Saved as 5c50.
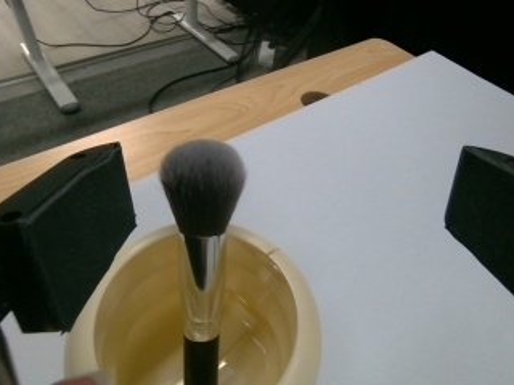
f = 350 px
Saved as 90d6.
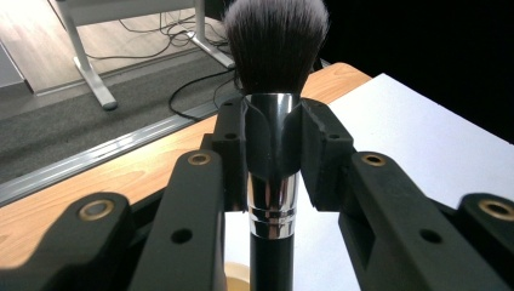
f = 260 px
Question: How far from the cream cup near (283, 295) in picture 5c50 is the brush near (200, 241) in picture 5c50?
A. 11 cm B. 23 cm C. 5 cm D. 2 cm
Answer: C

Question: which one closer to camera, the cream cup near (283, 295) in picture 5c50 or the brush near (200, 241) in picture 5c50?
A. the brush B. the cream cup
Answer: A

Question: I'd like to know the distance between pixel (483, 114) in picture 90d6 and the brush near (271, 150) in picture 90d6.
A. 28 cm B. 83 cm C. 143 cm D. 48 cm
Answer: B

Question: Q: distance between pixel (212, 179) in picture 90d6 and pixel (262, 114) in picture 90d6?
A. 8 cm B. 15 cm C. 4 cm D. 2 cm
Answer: C

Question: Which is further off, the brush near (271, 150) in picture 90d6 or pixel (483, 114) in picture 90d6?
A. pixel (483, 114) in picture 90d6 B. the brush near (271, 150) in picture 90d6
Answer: A

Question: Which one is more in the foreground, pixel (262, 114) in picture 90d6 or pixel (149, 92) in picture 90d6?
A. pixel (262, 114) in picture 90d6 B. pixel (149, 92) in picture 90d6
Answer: A

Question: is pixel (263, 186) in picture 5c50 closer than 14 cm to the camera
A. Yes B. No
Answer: B

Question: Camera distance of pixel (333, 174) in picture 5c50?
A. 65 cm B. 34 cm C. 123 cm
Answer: B

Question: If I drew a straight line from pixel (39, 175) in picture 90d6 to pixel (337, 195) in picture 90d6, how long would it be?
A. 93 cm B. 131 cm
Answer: B

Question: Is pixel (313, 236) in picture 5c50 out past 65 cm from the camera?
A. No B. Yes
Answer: A

